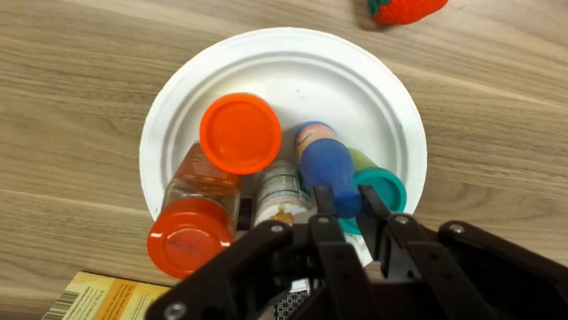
Operator: Panning which way, left or right, would be a mistake if you want the teal-lidded jar at (387, 186) centred in the shot?
Robot: left
Operator: If the orange-lidded jar at (240, 134) got shoved away from the blue bottle at (328, 161), would it move to the right from the camera's view?
Robot: no
Operator: If sunlight bounced off a mirror at the orange-lidded jar at (240, 134) and landed on the blue bottle at (328, 161), which way in the frame would the reflected light travel, left or right?
Robot: right
